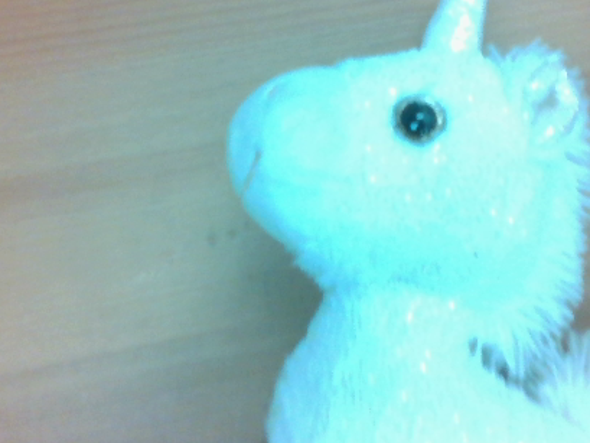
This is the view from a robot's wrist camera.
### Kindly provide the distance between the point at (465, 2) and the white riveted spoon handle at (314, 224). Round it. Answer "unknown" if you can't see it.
unknown

### From where this photo was taken, how far away is the point at (427, 23)? A rough figure will do.
257 millimetres

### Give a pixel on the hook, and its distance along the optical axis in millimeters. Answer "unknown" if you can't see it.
unknown

### Would you say the unicorn at (434, 269) or the point at (121, 18) is farther from the camera? Answer "unknown" if you can't see it.
the point at (121, 18)

### Depth reading at the point at (300, 41)? A rough figure will do.
259 millimetres

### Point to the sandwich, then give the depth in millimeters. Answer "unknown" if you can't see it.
unknown

